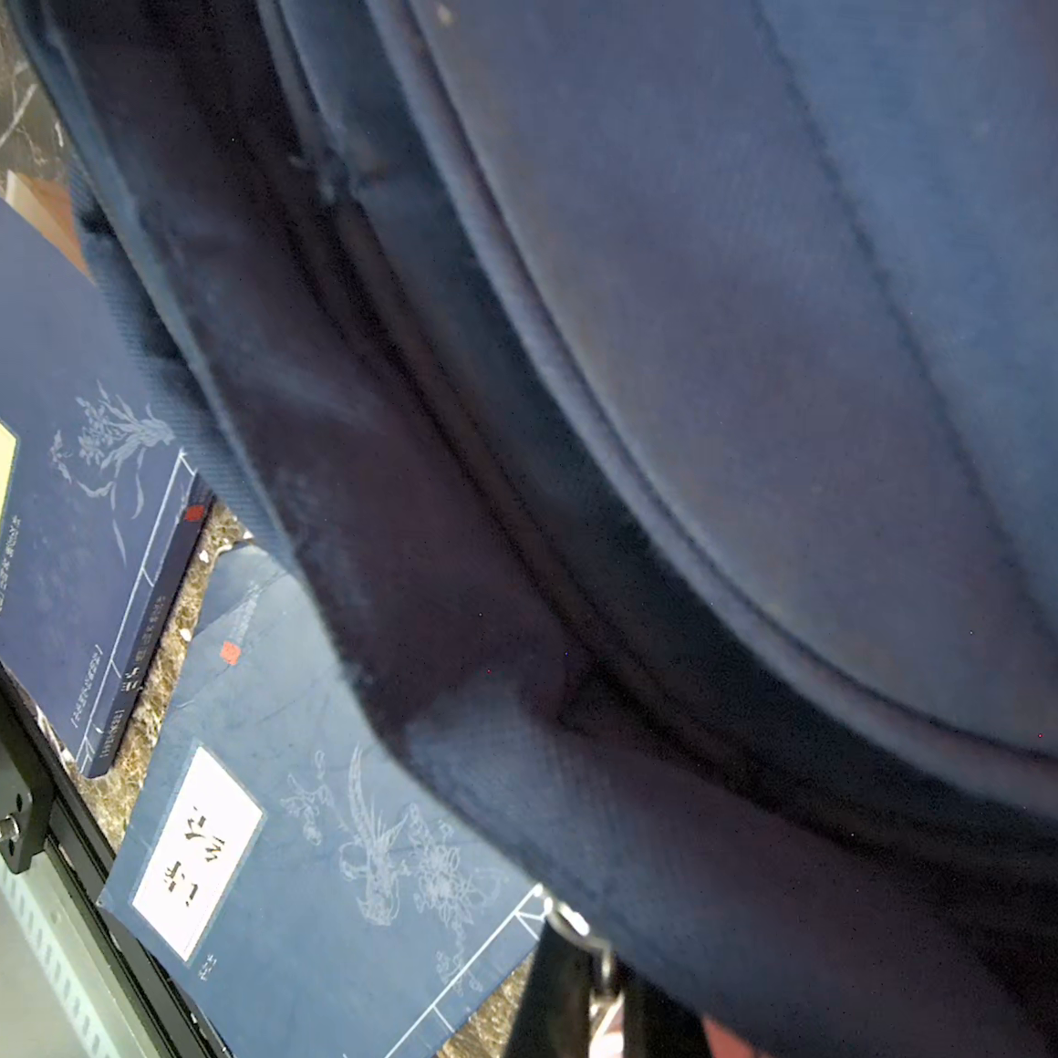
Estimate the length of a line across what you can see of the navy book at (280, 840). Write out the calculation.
Real size ≈ 12.9 cm
Edges: (170, 709), (446, 1037)
Size in the image = √((446 - 170)² + (1037 - 709)²) = 429 px
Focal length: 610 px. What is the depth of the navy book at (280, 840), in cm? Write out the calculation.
Depth = focal length · real size / size in the image = 610 · 12.9 / 429 = 18.3 cm
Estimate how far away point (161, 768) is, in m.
0.21
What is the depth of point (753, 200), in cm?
6.1
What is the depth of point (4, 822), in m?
0.31
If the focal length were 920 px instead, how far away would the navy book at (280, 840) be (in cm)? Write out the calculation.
Depth = focal length · real size / size in the image = 920 · 12.9 / 429 = 27.7 cm
